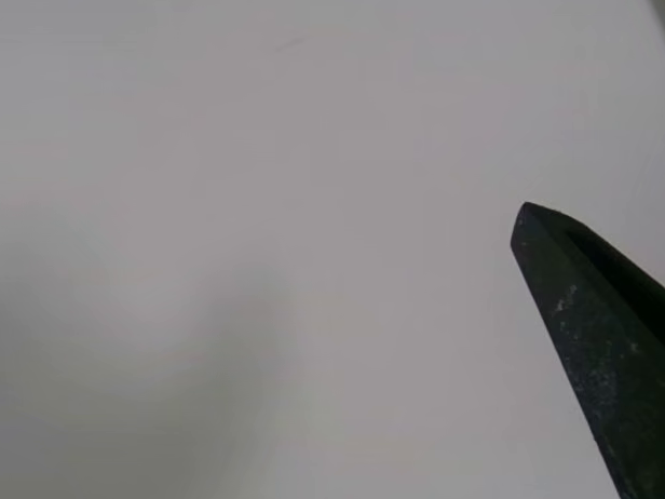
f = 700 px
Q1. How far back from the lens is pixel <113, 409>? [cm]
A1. Around 26.3cm.

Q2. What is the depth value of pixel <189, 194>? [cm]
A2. Around 28.6cm.

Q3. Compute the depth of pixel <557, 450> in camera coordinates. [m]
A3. Around 0.249m.

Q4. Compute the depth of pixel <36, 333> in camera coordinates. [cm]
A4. Around 27.4cm.

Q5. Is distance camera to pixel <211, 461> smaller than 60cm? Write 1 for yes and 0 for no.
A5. 1

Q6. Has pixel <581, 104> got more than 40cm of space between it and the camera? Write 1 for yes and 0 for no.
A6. 0

